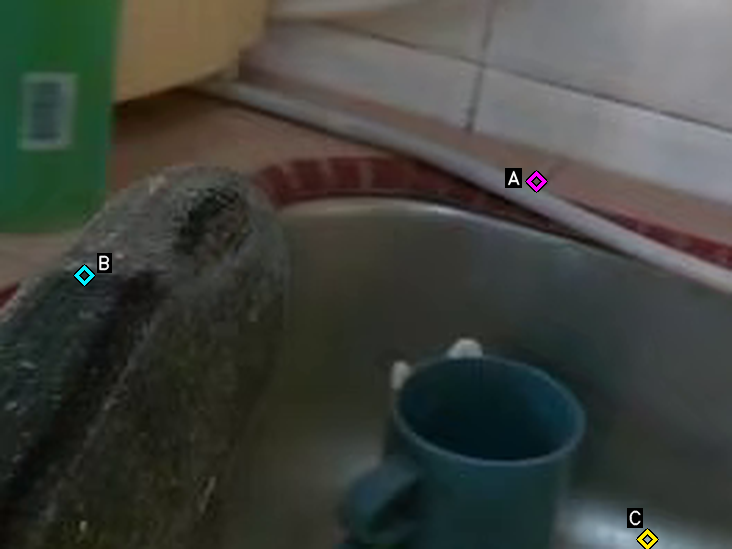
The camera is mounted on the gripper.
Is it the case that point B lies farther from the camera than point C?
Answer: No.
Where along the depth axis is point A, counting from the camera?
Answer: I'd say 0.541 m.
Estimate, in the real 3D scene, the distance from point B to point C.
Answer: My estimate is 0.483 m.
